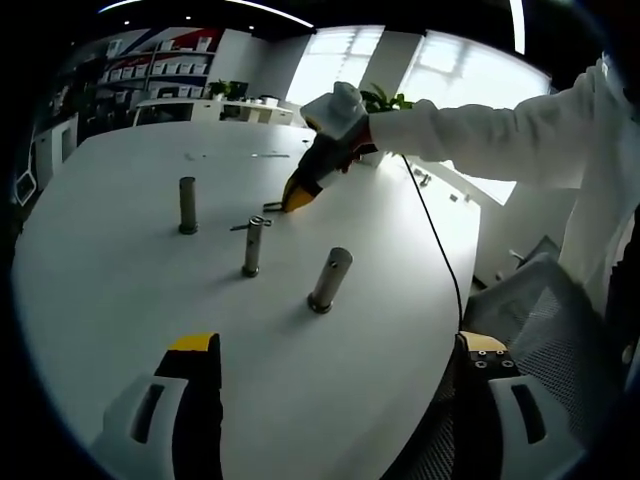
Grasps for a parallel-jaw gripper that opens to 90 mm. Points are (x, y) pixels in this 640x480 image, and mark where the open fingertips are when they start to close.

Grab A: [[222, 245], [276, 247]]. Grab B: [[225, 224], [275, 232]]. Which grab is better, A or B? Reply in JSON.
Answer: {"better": "A", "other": "misses"}

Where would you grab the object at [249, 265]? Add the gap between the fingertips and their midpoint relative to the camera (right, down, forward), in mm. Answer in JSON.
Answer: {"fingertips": [[230, 253], [275, 244]], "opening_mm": 47, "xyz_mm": [-72, 4, 186]}

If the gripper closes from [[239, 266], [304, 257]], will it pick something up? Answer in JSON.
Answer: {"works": false, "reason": "misses"}

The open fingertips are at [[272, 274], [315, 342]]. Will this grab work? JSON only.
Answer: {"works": false, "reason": "misses"}

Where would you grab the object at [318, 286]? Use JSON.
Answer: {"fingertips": [[317, 263], [343, 298]]}

